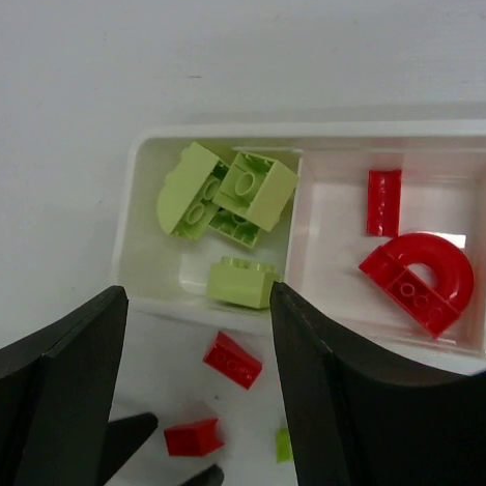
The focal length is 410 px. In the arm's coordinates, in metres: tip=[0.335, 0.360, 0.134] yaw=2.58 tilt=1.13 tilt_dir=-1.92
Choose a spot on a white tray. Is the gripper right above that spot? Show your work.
White tray: pixel (472, 190)
Going straight down, the gripper lands at: (258, 302)
Error right in the image ≈ 0.107 m
Error up in the image ≈ 0.054 m
Image right, in the arm's axes = (cos(yaw), sin(yaw)) = (cos(2.58), sin(2.58)) = (-0.846, 0.533)
Image up, in the arm's axes = (-sin(yaw), cos(yaw)) = (-0.533, -0.846)
Move = error right * image right + error up * image up = 0.107 * (-0.846, 0.533) + 0.054 * (-0.533, -0.846) = (-0.119, 0.011) m
Target = tip + move = (0.335, 0.360) + (-0.119, 0.011) = (0.216, 0.371) m
Distance to move = sqrt((-0.119)^2 + 0.011^2) = 0.120 m
Lined up (within 0.02 m)? 0.120 >= 0.02, so no
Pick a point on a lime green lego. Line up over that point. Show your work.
Lime green lego: pixel (257, 188)
Going straight down, the gripper lands at: (258, 302)
Error right in the image ≈ 0.007 m
Error up in the image ≈ 0.056 m
Image right, in the arm's axes = (cos(yaw), sin(yaw)) = (cos(2.58), sin(2.58)) = (-0.846, 0.533)
Image up, in the arm's axes = (-sin(yaw), cos(yaw)) = (-0.533, -0.846)
Move = error right * image right + error up * image up = 0.007 * (-0.846, 0.533) + 0.056 * (-0.533, -0.846) = (-0.036, -0.044) m
Target = tip + move = (0.335, 0.360) + (-0.036, -0.044) = (0.299, 0.316) m
Distance to move = sqrt((-0.036)^2 + (-0.044)^2) = 0.057 m
Lined up to begin with (within 0.02 m)? 0.057 >= 0.02, so no
